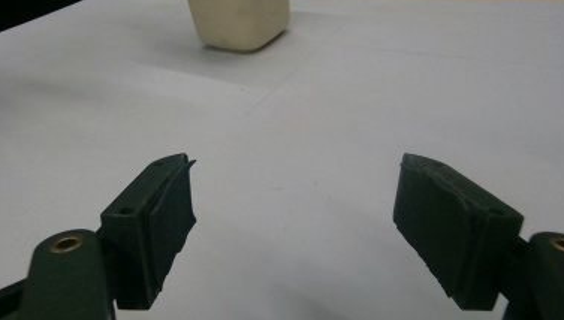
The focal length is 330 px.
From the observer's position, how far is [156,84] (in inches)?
11.42

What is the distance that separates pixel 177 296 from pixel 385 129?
0.506 ft

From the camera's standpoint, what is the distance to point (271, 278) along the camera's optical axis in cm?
14.1

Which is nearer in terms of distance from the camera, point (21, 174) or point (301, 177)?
point (301, 177)

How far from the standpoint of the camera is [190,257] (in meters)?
0.152

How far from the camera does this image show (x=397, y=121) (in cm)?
21.4

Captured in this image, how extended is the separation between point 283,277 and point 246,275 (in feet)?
0.055

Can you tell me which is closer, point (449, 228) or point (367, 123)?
point (449, 228)

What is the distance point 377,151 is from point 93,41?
0.384 m

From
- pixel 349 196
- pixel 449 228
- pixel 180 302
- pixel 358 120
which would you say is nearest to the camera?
pixel 449 228

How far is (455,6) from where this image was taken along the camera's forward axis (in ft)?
1.164

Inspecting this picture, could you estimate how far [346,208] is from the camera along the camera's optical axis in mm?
166

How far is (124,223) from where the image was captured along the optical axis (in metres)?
0.065

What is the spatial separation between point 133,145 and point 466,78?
245 millimetres

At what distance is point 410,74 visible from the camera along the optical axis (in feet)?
0.847

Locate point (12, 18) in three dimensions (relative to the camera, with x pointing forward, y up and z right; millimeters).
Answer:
(585, 264, -501)

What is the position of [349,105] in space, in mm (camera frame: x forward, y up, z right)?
(234, 39, 48)

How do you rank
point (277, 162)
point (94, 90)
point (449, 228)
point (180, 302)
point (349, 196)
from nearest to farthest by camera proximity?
1. point (449, 228)
2. point (180, 302)
3. point (349, 196)
4. point (277, 162)
5. point (94, 90)

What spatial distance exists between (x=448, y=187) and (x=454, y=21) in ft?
1.011

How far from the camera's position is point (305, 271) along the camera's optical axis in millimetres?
142

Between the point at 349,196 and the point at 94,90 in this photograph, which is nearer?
the point at 349,196

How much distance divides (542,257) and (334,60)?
249 mm

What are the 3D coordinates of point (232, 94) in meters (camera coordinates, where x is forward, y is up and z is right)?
(0.262, 0.052, -0.040)
